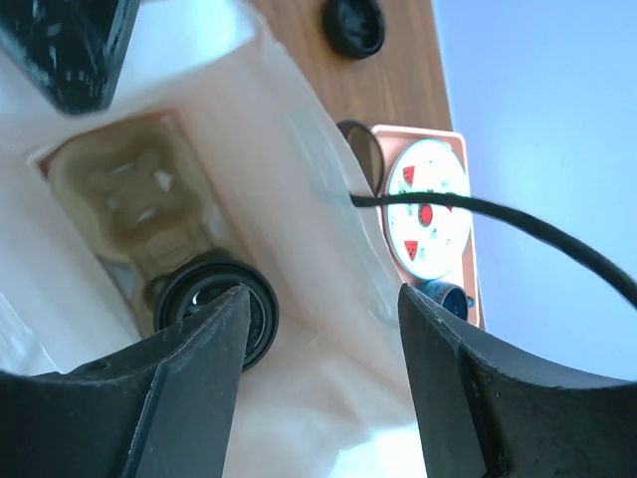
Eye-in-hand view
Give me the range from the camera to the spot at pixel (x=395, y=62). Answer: Around 58.0cm.
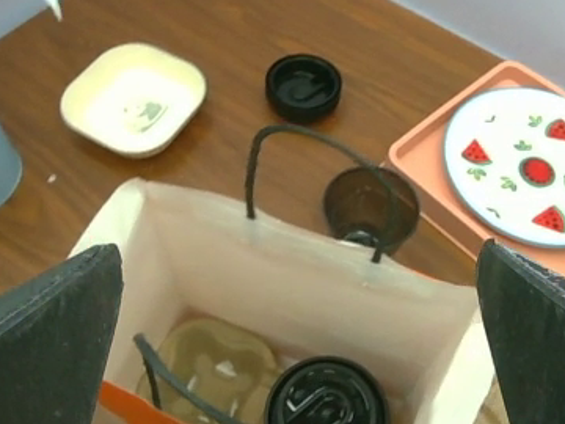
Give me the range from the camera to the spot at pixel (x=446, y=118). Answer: Around 69.7cm.
